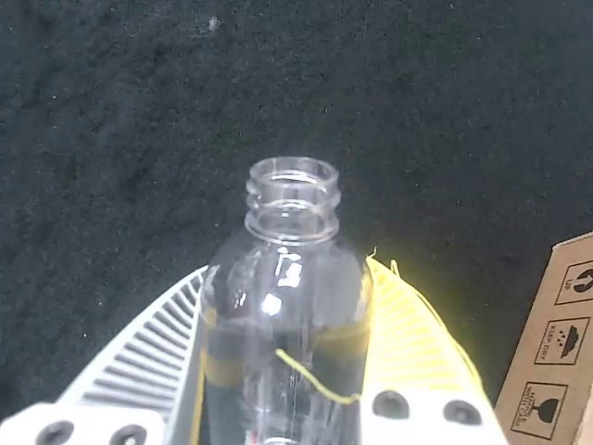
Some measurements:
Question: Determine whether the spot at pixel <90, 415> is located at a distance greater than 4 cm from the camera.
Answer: Yes

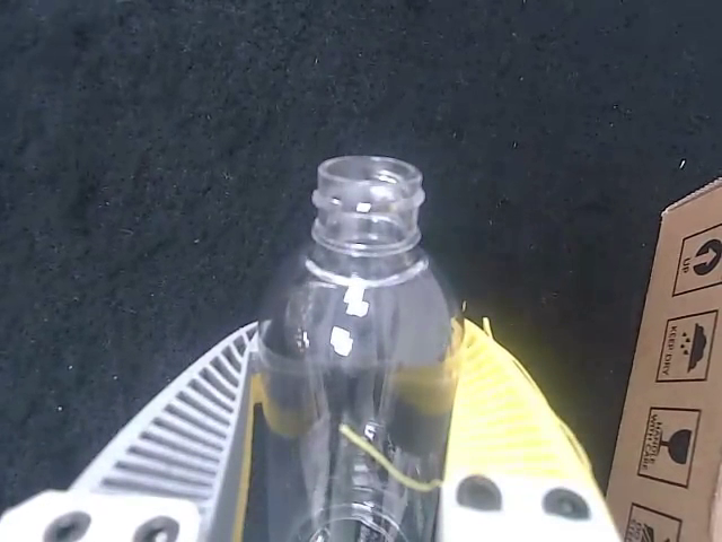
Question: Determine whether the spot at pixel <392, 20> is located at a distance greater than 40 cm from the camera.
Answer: No

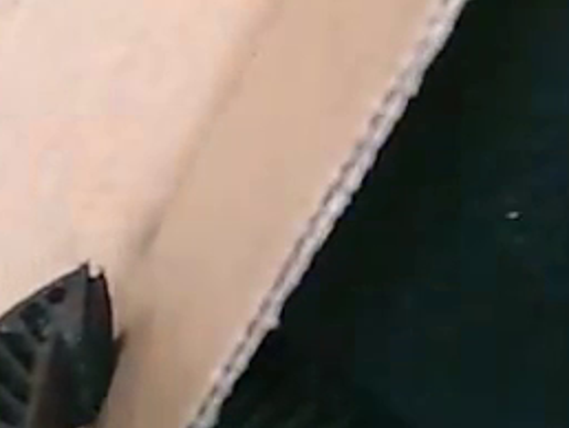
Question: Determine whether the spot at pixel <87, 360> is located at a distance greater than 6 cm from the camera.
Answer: Yes

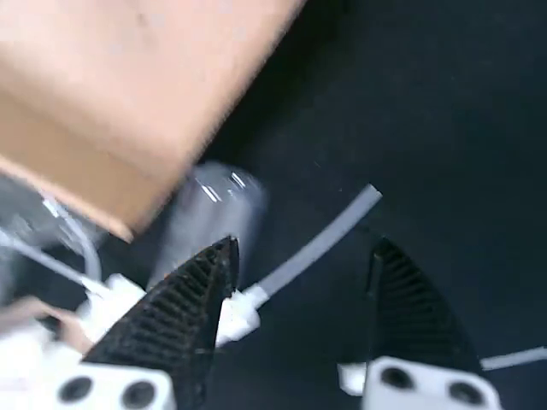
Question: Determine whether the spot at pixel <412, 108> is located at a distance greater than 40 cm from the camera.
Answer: No

